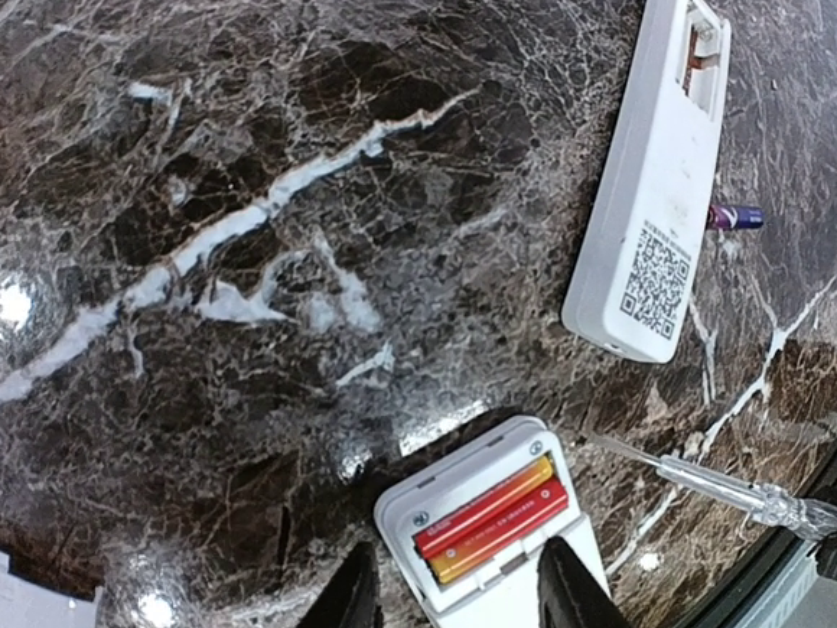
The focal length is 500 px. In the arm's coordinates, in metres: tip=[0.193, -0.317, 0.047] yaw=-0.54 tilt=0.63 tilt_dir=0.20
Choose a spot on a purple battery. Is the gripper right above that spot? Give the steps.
Purple battery: at (723, 217)
Going straight down, the gripper lands at: (418, 523)
Gap right in the image ≈ 0.132 m
Gap up in the image ≈ 0.084 m
Image right, in the arm's axes = (cos(yaw), sin(yaw)) = (cos(-0.54), sin(-0.54)) = (0.858, -0.514)
Image up, in the arm's axes = (-sin(yaw), cos(yaw)) = (0.514, 0.858)
Move = gap right · image right + gap up · image up = 0.132 · (0.858, -0.514) + 0.084 · (0.514, 0.858) = (0.156, 0.004) m
New position = tip + move = (0.193, -0.317) + (0.156, 0.004) = (0.349, -0.313) m
Distance to move = √(0.156² + 0.004²) = 0.156 m
Lined up (within 0.02 m)? 0.156 ≥ 0.02, so no
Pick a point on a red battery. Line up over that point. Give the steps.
Red battery: at (448, 531)
Going straight down, the gripper lands at: (418, 523)
Gap right in the image ≈ 0.008 m
Gap up in the image ≈ -0.005 m
Image right, in the arm's axes = (cos(yaw), sin(yaw)) = (cos(-0.54), sin(-0.54)) = (0.858, -0.514)
Image up, in the arm's axes = (-sin(yaw), cos(yaw)) = (0.514, 0.858)
Move = gap right · image right + gap up · image up = 0.008 · (0.858, -0.514) + (-0.005) · (0.514, 0.858) = (0.004, -0.008) m
New position = tip + move = (0.193, -0.317) + (0.004, -0.008) = (0.197, -0.325) m
Distance to move = √(0.004² + (-0.008)²) = 0.009 m
Lined up before the move (within 0.02 m)? 0.009 < 0.02, so yes
